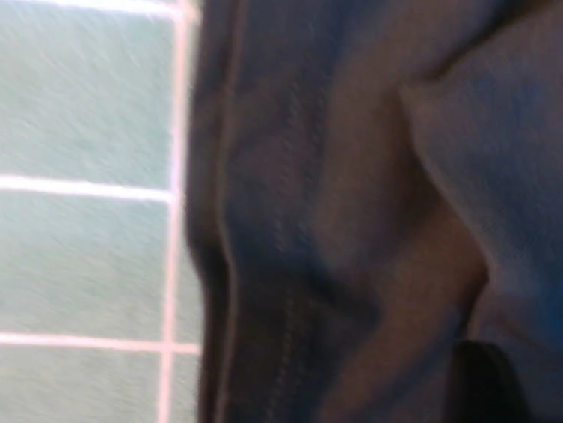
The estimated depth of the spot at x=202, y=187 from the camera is 158mm.
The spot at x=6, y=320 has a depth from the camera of 169mm.
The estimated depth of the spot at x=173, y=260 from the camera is 166mm.
